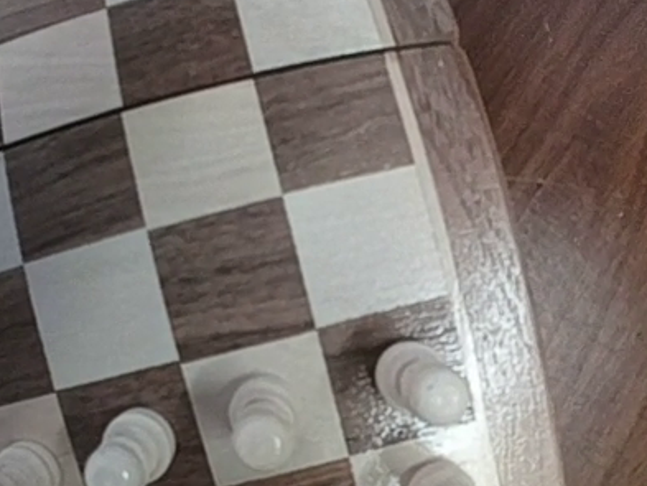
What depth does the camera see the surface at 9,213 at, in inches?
Approximately 5 inches
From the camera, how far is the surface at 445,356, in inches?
Approximately 5 inches
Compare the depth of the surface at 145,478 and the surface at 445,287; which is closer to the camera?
The surface at 145,478
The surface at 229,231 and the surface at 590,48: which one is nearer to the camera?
The surface at 229,231
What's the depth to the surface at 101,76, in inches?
Approximately 5 inches
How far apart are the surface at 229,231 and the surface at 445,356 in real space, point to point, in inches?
Approximately 2 inches
